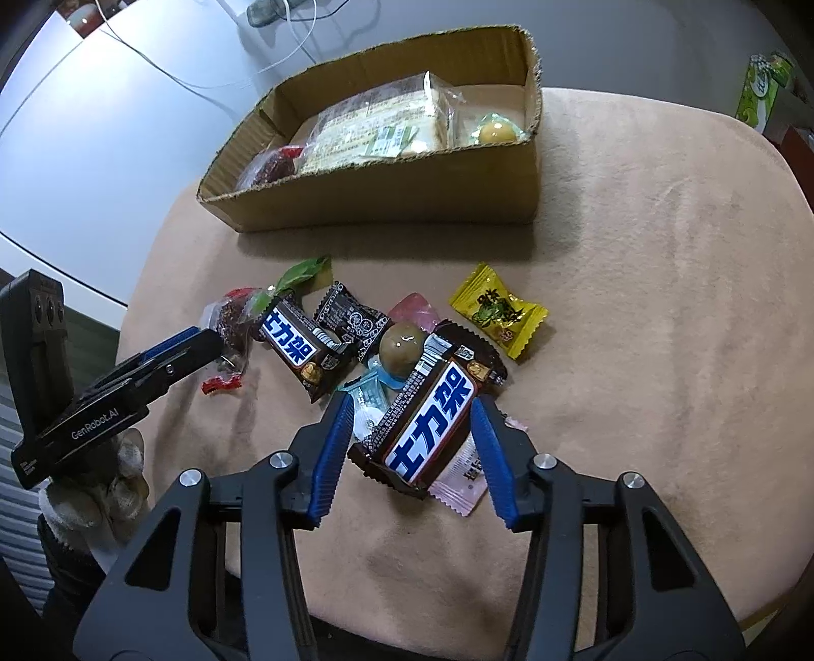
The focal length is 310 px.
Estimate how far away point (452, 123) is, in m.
0.17
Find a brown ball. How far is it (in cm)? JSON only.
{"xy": [400, 347], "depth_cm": 14.8}
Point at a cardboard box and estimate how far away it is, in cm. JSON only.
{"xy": [482, 182], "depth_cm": 13.3}
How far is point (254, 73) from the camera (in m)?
0.48
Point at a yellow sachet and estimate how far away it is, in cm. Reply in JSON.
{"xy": [510, 320], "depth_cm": 13.9}
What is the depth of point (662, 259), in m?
0.13
